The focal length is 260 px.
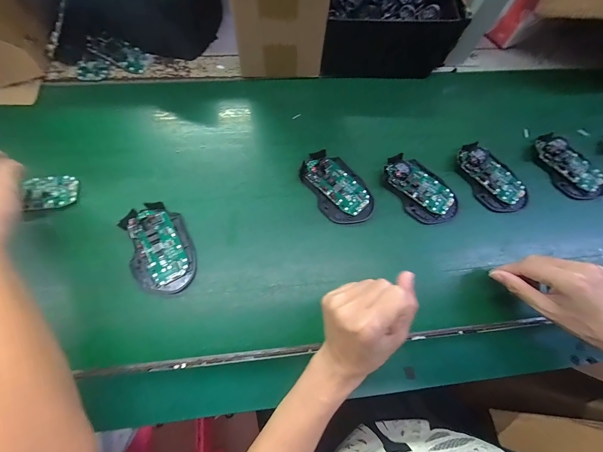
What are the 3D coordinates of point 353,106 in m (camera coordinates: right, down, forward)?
(0.119, -0.274, 0.592)

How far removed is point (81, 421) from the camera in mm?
222

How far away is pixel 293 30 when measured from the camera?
34.8 cm

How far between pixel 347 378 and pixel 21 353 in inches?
10.62

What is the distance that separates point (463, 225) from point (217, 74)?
1.411ft

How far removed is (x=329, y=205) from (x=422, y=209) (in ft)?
0.419

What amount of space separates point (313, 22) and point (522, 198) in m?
0.375

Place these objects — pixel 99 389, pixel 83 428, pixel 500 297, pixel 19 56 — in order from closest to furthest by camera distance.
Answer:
pixel 83 428 < pixel 99 389 < pixel 500 297 < pixel 19 56

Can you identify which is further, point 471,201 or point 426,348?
point 471,201

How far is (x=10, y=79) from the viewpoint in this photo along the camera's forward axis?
368mm

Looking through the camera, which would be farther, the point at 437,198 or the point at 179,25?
the point at 179,25

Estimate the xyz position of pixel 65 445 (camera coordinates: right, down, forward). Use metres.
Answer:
(-0.184, 0.172, 0.202)

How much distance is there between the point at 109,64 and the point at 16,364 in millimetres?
415

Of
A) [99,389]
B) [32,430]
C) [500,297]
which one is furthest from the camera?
[500,297]

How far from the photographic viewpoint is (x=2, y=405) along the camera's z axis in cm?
18.5

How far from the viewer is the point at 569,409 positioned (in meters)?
0.342

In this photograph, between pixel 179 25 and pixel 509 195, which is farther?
pixel 179 25

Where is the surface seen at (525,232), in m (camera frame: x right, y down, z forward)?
(0.305, 0.009, 0.352)

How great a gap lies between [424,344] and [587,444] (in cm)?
19.4

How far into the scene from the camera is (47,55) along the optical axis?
1.281ft

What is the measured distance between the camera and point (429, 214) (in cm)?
35.3

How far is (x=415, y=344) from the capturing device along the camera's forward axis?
0.997 ft

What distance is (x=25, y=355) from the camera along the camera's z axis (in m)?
0.209
